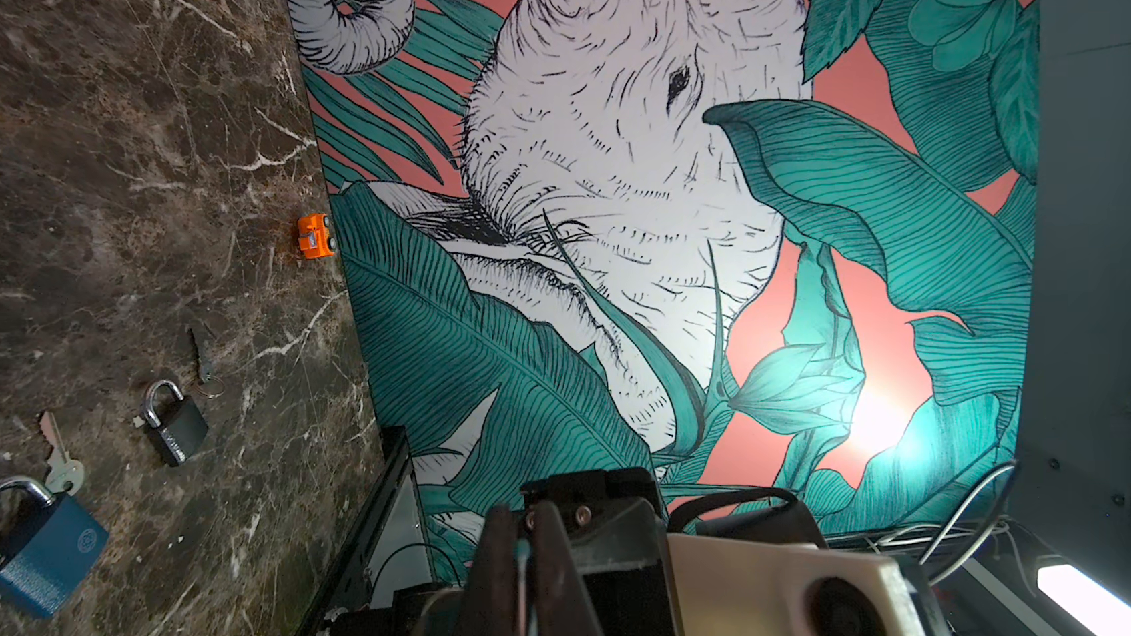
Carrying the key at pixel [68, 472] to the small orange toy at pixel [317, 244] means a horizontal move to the right in the frame.
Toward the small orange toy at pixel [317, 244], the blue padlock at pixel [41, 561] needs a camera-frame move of 0.002 m to the right, 0.150 m up and 0.275 m forward.
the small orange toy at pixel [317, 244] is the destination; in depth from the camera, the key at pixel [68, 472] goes farther
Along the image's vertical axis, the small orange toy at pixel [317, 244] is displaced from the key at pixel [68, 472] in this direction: up.
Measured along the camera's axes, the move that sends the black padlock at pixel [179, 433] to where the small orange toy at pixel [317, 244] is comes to 0.003 m to the right, 0.124 m up and 0.190 m forward.
